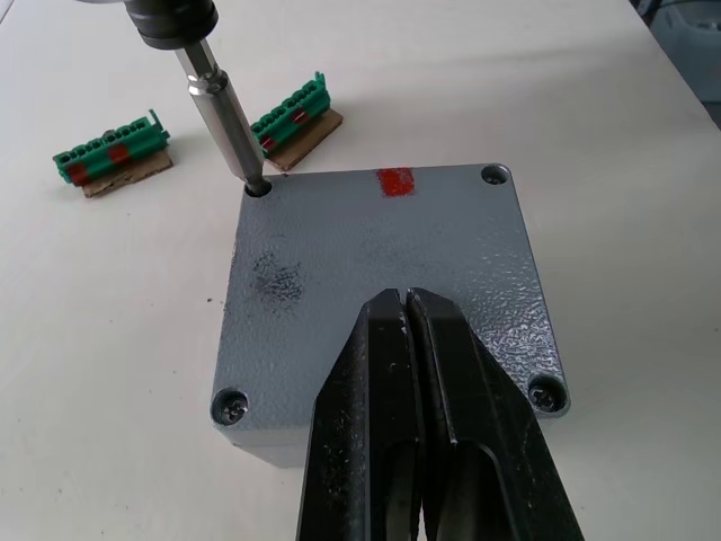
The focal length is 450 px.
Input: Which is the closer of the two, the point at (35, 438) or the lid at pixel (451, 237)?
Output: the lid at pixel (451, 237)
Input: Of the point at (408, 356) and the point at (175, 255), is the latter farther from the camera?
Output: yes
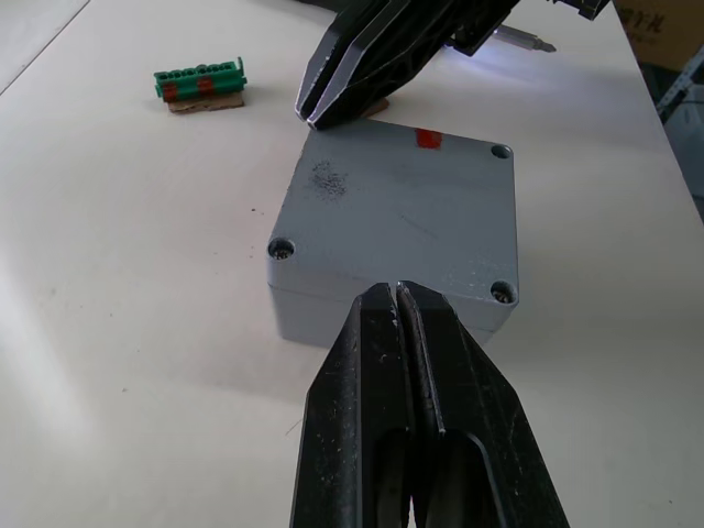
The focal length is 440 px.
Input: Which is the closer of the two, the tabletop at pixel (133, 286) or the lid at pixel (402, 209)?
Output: the lid
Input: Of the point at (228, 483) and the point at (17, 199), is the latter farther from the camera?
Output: yes
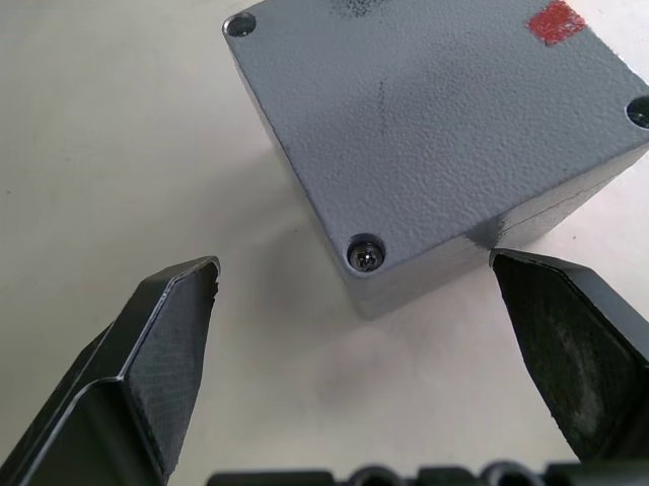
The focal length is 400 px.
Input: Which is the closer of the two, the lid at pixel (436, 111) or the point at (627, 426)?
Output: the point at (627, 426)
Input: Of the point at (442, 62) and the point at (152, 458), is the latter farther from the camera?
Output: no
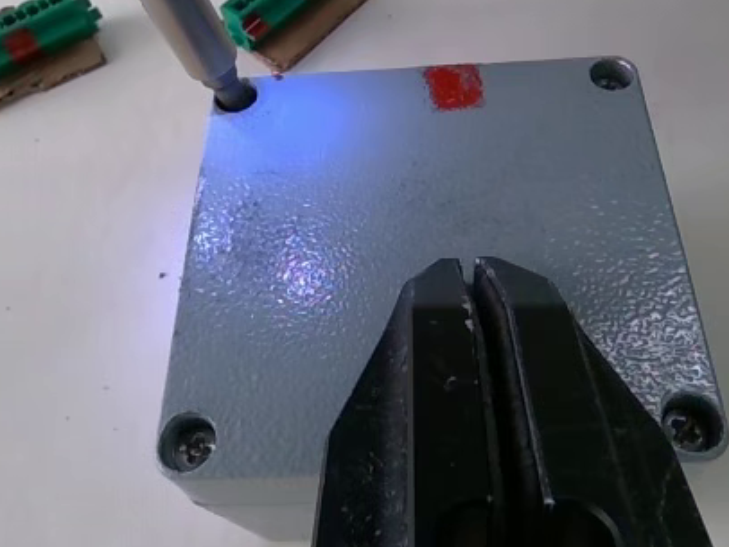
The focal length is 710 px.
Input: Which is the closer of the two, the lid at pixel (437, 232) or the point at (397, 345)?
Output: the point at (397, 345)
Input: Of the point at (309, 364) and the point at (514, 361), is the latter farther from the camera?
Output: no
